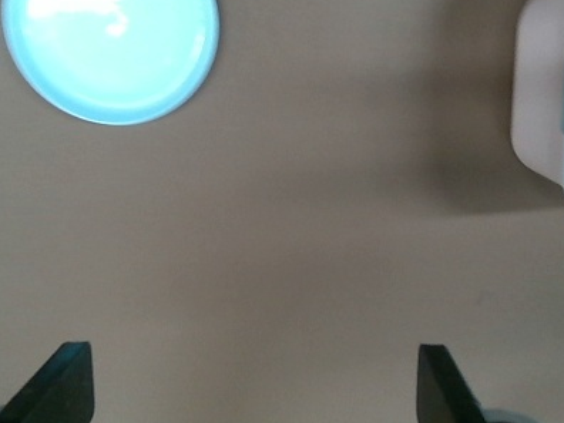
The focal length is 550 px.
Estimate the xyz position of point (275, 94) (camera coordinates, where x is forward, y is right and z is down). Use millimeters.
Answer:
(545, -6, -117)

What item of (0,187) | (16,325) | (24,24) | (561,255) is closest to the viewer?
(24,24)

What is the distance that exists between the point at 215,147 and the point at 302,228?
127 mm

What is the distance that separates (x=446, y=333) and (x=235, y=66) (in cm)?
39.3

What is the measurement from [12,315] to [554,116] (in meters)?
0.56

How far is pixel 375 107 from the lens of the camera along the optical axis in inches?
22.16

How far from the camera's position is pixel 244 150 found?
558mm

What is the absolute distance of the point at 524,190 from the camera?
61.5 cm

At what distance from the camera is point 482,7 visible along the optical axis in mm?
546

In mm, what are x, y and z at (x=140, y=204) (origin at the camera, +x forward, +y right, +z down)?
(561, -143, -8)

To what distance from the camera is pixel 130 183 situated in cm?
55.3

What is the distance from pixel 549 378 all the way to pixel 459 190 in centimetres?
28.6

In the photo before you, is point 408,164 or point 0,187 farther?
point 408,164

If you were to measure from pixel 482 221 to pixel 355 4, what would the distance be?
279 millimetres

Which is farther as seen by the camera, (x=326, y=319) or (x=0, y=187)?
(x=326, y=319)

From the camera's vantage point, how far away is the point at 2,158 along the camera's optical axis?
1.738 ft

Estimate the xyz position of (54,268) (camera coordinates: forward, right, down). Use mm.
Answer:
(570, -231, 57)

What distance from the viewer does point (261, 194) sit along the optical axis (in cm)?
57.5

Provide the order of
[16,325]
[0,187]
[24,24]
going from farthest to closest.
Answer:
[16,325]
[0,187]
[24,24]

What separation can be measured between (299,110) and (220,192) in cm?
11.7

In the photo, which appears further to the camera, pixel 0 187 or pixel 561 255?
pixel 561 255

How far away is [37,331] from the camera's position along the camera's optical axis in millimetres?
588

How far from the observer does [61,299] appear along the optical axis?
22.89 inches
